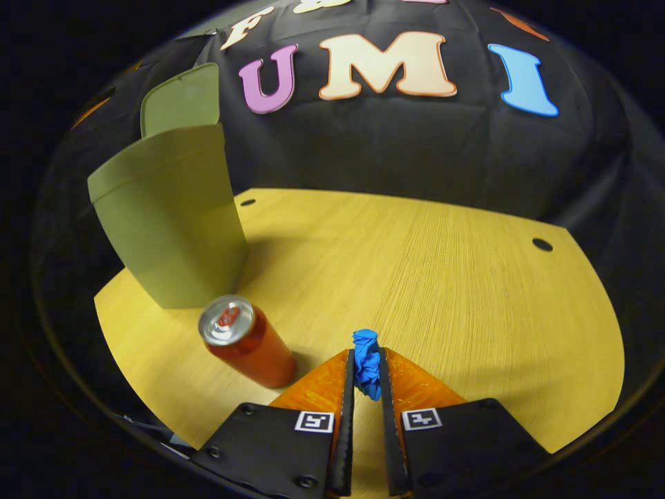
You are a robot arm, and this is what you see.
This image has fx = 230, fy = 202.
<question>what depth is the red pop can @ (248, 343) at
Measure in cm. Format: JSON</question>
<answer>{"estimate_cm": 14.4}</answer>
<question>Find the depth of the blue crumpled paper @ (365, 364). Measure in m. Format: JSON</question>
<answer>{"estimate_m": 0.116}</answer>
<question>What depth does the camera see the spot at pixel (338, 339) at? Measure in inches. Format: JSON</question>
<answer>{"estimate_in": 9.7}</answer>
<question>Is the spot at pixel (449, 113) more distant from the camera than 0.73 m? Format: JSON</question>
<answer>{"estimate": false}</answer>
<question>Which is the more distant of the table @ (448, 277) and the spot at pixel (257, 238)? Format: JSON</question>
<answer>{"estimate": "spot at pixel (257, 238)"}</answer>
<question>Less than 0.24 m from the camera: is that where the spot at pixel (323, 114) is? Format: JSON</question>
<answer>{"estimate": false}</answer>
